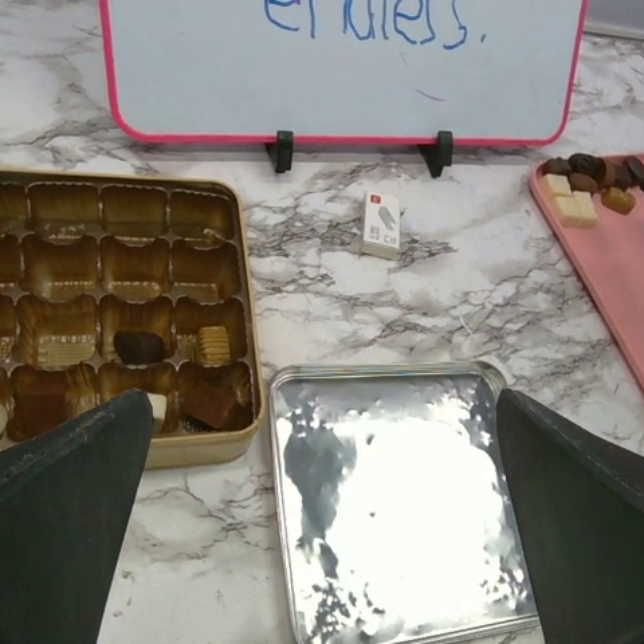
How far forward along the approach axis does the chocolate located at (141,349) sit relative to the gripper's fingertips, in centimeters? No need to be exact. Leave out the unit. 14
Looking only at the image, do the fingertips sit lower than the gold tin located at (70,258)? yes
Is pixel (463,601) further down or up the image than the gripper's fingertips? down
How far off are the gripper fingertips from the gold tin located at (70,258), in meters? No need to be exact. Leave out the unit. 0.28
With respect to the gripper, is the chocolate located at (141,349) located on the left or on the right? left
